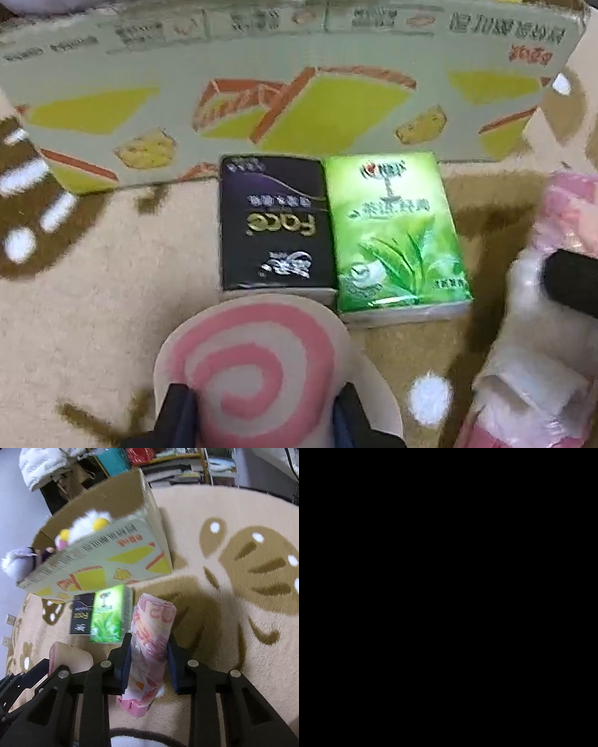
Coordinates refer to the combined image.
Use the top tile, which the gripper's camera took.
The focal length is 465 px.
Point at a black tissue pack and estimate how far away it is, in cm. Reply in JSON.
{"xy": [276, 224], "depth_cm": 18.3}
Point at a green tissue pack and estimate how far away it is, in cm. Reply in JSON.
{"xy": [393, 240], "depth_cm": 17.7}
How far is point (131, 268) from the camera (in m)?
0.206
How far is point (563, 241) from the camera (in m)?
0.145
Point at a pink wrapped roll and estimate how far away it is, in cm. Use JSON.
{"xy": [561, 315], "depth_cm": 13.9}
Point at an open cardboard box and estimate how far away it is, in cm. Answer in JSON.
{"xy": [284, 83], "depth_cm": 16.8}
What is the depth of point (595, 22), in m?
0.324
